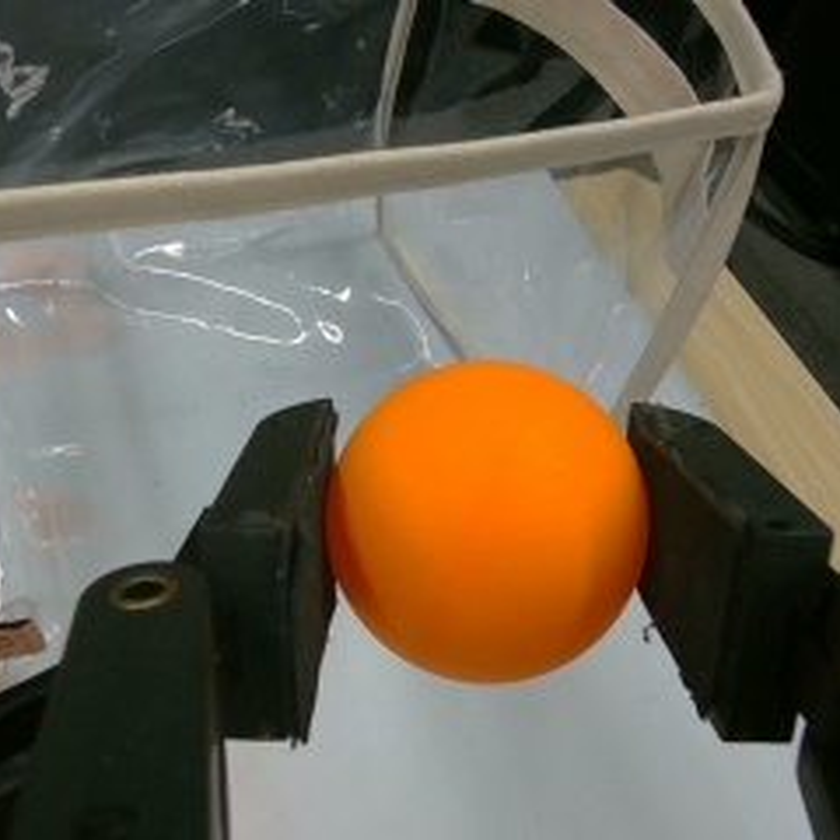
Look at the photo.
the held ball_width: 0.040 m
the held ball depth value: 0.085 m
